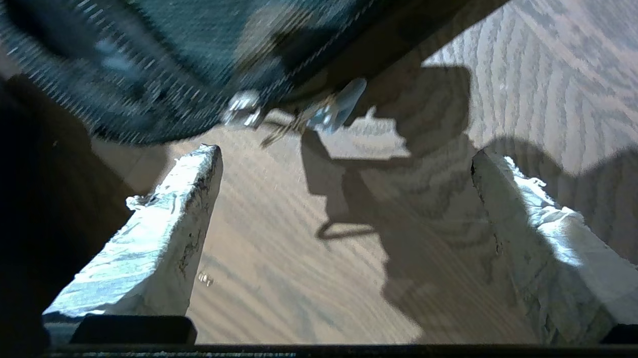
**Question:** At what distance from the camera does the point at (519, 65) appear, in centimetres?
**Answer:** 21.2 cm

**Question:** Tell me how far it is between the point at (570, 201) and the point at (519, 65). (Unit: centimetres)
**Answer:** 10.7 cm

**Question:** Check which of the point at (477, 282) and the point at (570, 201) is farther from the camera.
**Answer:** the point at (477, 282)

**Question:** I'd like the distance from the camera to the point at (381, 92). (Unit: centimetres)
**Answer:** 23.8 cm

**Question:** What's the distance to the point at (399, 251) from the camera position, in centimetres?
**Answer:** 27.9 cm

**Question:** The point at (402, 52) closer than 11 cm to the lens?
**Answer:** nope

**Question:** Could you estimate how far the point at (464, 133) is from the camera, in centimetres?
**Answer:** 23.5 cm

